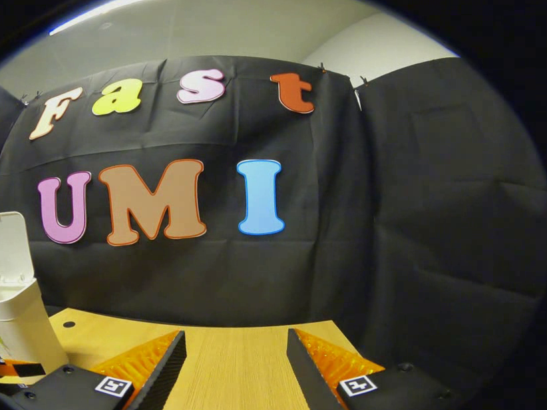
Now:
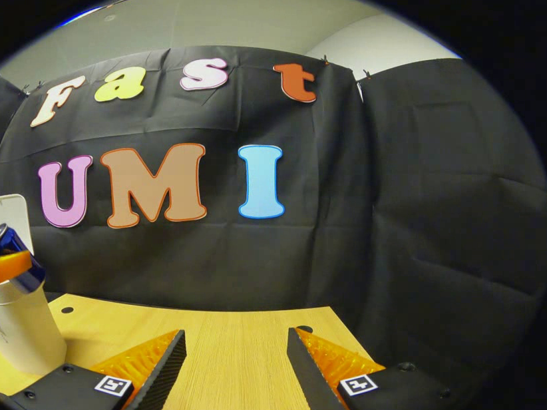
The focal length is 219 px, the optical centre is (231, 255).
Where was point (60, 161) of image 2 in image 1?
[59, 176]
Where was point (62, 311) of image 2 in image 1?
[63, 325]
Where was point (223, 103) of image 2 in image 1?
[221, 117]
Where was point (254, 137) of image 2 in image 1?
[252, 151]
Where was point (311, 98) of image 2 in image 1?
[309, 108]
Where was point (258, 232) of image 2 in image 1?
[259, 248]
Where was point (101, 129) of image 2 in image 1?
[99, 144]
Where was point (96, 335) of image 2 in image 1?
[98, 349]
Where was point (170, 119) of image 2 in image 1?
[168, 134]
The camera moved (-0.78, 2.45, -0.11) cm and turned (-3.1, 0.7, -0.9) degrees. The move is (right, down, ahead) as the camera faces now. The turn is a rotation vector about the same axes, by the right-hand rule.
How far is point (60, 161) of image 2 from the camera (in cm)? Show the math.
In image 1: (59, 176)
Lens distortion: too large to triangulate
Estimated depth ≈ 60.7 cm
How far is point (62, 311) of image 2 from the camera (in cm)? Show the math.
In image 1: (63, 325)
Lens distortion: too large to triangulate
Estimated depth ≈ 61.3 cm
